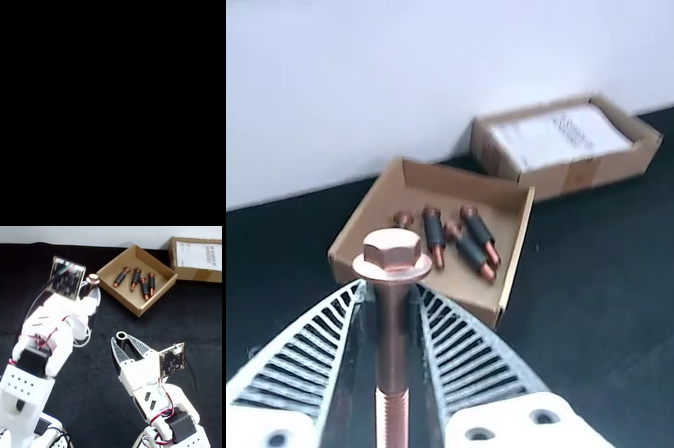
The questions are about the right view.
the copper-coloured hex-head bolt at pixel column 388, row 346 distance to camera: 5.2 inches
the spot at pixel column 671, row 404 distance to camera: 14.1 inches
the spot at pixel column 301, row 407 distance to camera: 3.3 inches
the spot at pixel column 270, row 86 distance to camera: 16.8 inches
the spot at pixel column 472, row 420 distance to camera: 3.0 inches
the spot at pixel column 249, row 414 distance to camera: 2.9 inches
